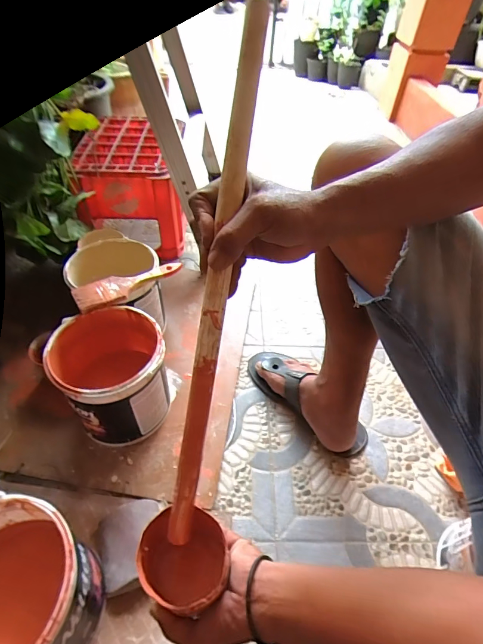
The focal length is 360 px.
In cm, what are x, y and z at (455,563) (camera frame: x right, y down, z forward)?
(30.6, 34.5, 52.2)

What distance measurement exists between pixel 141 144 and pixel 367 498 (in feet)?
3.26

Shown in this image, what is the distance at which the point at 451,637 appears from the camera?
24.8 centimetres

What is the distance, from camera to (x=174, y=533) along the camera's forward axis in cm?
35.6

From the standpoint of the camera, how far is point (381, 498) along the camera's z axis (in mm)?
631

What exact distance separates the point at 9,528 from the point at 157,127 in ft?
2.44

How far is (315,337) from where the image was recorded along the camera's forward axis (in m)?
0.87

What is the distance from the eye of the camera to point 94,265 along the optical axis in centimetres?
78.1

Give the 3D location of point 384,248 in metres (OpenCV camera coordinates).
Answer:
(0.181, -0.093, 0.458)

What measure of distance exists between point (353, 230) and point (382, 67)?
2504 millimetres

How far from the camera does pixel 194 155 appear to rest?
49.86 inches

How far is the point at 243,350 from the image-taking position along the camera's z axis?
0.83 m

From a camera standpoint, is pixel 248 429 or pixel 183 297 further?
pixel 183 297

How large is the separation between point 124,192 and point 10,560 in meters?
0.76

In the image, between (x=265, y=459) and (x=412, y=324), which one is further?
(x=265, y=459)

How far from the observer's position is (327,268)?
50.0cm

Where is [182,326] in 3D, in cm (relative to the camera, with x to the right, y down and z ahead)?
(-14.2, 1.0, 86.6)

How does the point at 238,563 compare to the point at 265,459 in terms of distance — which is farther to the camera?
the point at 265,459

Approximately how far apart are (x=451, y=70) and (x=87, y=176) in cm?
241.7

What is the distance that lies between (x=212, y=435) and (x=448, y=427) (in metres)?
0.40

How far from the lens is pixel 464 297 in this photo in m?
0.41

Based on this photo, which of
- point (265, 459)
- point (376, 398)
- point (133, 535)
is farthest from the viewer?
point (376, 398)

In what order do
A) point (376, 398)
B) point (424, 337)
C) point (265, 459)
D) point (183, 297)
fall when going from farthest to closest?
point (183, 297) > point (376, 398) > point (265, 459) > point (424, 337)
